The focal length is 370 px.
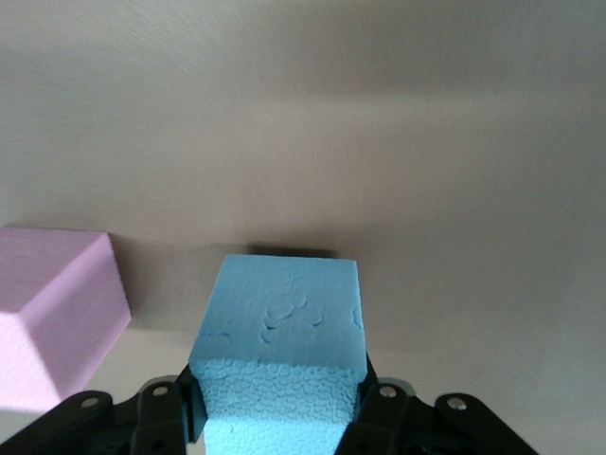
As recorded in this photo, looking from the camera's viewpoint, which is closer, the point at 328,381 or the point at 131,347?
the point at 328,381

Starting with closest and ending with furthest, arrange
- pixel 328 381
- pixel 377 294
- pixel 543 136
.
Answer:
pixel 328 381 → pixel 543 136 → pixel 377 294

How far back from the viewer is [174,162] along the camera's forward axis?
6.41 inches

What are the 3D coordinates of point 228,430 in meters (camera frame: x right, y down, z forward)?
(-0.030, 0.076, 0.139)

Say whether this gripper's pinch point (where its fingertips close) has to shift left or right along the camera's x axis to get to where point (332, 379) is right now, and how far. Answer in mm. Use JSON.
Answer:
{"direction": "right", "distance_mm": 19}

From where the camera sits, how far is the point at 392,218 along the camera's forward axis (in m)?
0.167

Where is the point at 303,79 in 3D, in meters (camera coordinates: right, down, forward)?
(-0.001, -0.059, 0.142)

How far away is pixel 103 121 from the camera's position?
0.156 meters

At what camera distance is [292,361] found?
12.3cm

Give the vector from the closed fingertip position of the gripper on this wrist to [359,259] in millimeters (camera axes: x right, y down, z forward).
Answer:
(36, -49, 15)

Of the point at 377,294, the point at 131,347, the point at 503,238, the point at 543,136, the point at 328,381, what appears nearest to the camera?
the point at 328,381

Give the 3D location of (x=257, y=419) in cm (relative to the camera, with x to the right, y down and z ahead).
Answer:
(-1.8, 7.0, 13.6)

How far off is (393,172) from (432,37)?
52mm

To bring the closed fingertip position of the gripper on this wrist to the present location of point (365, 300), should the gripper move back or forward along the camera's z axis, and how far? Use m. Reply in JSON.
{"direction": "forward", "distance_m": 0.028}

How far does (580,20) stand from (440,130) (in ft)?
0.182

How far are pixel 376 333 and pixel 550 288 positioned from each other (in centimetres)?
8.9

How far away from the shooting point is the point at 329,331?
134mm

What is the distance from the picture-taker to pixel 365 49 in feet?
0.442

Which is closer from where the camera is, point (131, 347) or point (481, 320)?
point (481, 320)

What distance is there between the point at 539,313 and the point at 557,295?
0.043 ft

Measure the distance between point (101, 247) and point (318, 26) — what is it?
0.471 feet

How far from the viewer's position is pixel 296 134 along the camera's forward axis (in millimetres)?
152

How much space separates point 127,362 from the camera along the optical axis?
0.760 ft

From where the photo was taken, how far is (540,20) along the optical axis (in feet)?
0.413

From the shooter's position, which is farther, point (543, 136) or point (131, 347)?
point (131, 347)

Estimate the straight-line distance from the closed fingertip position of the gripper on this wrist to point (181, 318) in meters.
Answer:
0.077

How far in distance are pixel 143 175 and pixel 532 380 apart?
0.780 ft
